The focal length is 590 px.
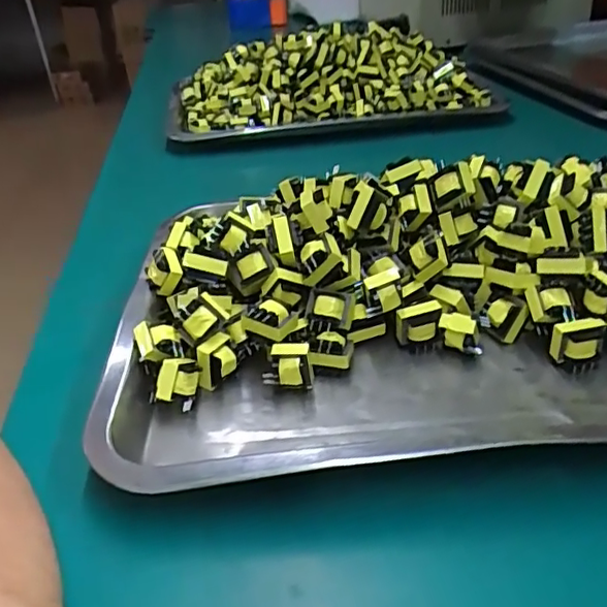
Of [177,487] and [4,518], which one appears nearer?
[4,518]

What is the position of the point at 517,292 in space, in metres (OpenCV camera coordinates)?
(0.118, -0.006, 0.326)

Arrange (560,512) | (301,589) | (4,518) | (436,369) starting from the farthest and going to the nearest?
(436,369) > (560,512) > (301,589) > (4,518)

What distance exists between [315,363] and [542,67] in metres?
0.838

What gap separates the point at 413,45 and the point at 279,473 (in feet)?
2.145

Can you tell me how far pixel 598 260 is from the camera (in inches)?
12.83

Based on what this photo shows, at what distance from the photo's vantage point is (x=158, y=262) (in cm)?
35.3

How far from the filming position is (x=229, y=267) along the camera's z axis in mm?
336

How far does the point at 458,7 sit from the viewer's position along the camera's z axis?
3.190 feet

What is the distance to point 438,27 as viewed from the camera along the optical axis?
96.1cm

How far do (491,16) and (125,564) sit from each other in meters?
0.988

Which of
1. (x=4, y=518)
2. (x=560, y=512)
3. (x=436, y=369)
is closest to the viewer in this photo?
(x=4, y=518)

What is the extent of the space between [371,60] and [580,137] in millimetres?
256

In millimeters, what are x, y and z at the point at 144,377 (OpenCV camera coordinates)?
(-80, 37, 299)

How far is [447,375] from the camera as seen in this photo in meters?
0.322

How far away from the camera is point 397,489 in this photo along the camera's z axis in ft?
0.839

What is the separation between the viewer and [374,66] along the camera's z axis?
27.42 inches

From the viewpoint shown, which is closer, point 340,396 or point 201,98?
point 340,396

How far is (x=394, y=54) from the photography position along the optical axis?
70.6 centimetres

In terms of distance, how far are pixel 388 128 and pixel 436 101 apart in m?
0.063

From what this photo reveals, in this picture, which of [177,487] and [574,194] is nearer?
[177,487]

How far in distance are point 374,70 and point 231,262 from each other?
458mm

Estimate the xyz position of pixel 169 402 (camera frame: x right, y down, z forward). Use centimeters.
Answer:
(-6.6, 4.8, 29.1)
